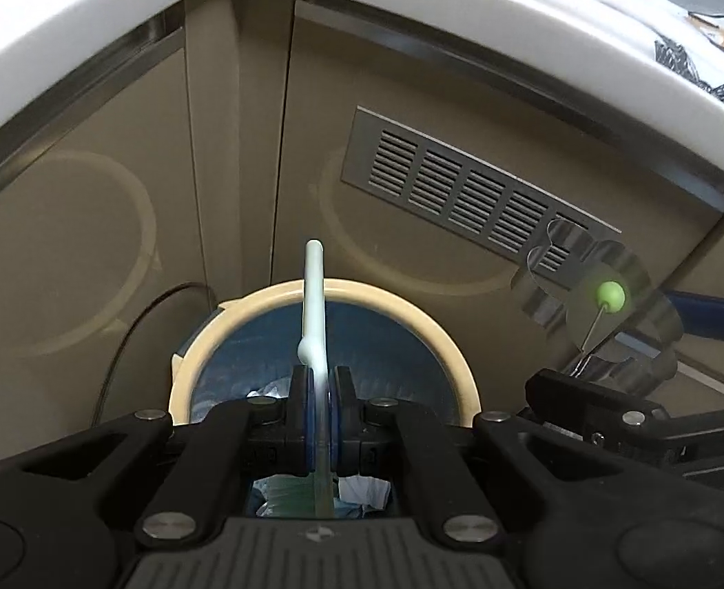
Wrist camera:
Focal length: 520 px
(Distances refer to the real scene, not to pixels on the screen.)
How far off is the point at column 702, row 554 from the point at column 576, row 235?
370mm
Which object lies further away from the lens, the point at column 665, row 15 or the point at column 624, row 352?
the point at column 624, row 352
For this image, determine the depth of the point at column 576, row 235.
386mm
